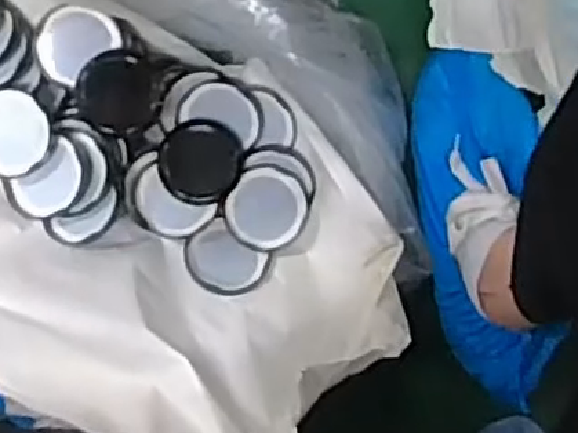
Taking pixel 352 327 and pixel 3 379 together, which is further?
pixel 352 327

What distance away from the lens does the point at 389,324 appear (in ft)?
2.289

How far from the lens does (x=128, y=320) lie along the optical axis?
2.102 feet

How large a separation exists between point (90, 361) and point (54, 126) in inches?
6.87

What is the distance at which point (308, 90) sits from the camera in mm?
657

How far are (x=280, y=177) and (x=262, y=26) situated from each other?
125 mm

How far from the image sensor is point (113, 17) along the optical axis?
2.212 ft

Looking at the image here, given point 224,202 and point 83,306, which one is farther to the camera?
point 224,202

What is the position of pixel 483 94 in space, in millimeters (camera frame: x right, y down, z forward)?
(145, -91, 681)

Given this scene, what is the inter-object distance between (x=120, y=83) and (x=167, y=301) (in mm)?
164

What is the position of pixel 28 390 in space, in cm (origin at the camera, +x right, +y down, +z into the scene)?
(-18.0, 12.0, 64.6)

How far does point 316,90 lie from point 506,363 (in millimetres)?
239

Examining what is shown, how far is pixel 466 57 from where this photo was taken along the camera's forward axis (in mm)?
682

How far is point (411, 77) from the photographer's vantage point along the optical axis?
750mm

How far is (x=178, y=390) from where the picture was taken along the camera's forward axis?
628mm

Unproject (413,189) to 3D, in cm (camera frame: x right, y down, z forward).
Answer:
(9.5, -2.1, 70.5)

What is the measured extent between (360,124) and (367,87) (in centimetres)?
2.8

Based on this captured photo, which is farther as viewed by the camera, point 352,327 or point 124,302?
point 352,327

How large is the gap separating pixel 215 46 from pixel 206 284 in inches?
7.05

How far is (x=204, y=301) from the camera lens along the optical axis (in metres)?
0.688

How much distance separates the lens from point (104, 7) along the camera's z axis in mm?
680
